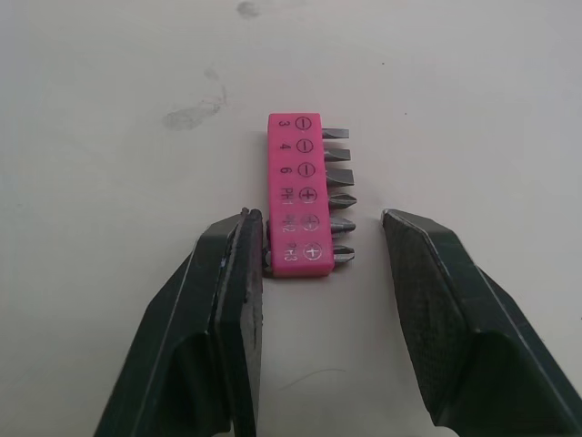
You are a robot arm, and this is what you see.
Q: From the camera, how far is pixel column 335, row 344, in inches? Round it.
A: 4 inches.
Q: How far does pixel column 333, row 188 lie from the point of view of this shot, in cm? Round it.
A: 11 centimetres.
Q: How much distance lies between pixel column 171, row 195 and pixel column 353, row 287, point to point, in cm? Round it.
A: 6 centimetres.
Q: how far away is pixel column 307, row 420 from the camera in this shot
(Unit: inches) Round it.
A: 3 inches.
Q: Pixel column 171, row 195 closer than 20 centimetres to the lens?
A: Yes.
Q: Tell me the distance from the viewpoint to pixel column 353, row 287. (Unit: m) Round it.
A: 0.10 metres.
